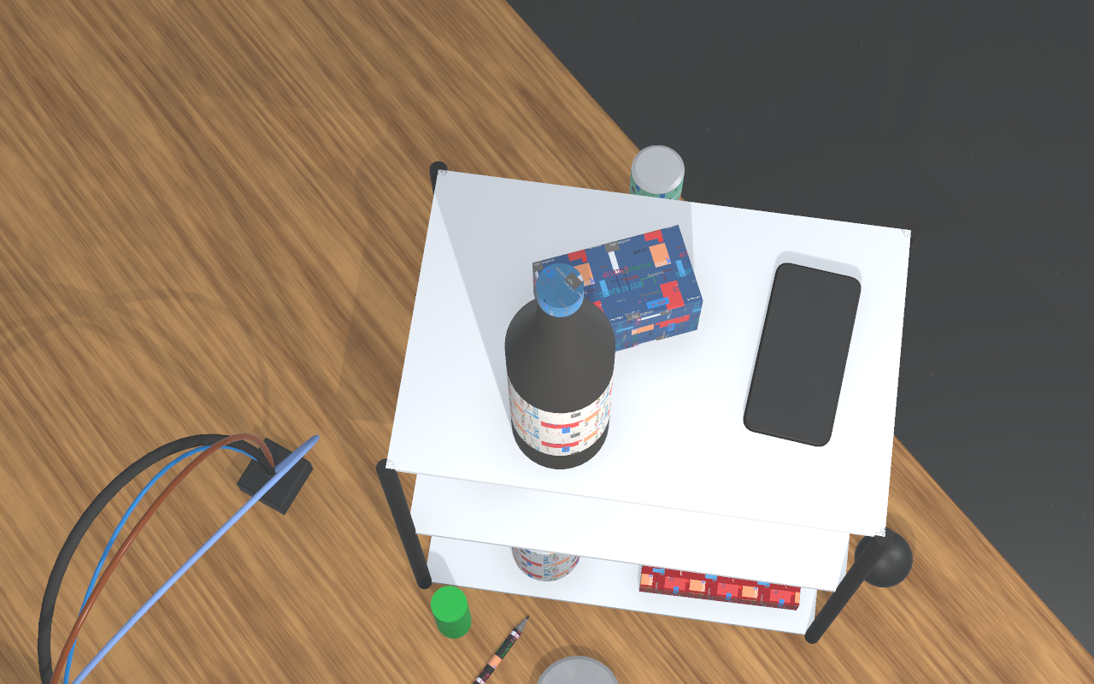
the box near (638, 285) to the cylinder near (451, 611) dist ... 0.48 m
the bottle near (560, 372) to pixel (740, 101) dist ... 1.81 m
the phone near (802, 355) to pixel (1075, 287) dist ... 1.55 m
pixel (681, 148) to pixel (644, 182) dist ... 1.13 m
pixel (554, 399) to pixel (818, 456) dist ... 0.27 m
farther from lens, the phone near (802, 355) or pixel (644, 182) ... pixel (644, 182)
camera range to pixel (740, 101) ... 2.98 m
depth reading for the bottle near (560, 372) ... 1.24 m
